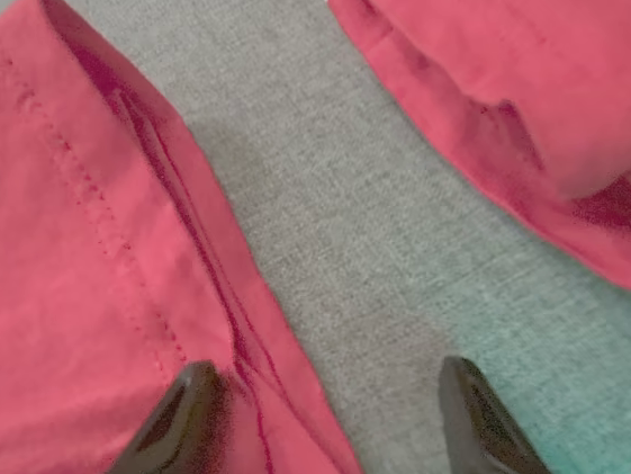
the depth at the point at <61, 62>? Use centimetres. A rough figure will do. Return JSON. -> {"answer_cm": 12}
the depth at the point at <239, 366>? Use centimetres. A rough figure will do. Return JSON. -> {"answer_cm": 10}
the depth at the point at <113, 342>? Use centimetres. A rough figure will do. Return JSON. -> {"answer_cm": 11}
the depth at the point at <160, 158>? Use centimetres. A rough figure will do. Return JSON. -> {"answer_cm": 13}
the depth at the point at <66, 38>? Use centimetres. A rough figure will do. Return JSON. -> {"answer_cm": 12}
